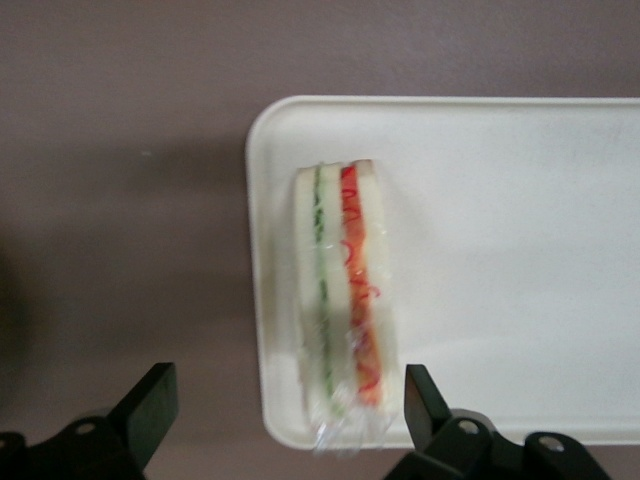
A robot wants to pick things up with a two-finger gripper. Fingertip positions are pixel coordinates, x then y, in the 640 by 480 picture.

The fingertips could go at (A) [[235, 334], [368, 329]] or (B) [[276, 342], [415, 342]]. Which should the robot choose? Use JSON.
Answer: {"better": "B", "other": "finger_hits_object"}

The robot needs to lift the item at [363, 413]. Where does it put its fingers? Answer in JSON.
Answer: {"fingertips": [[275, 305], [409, 293]]}

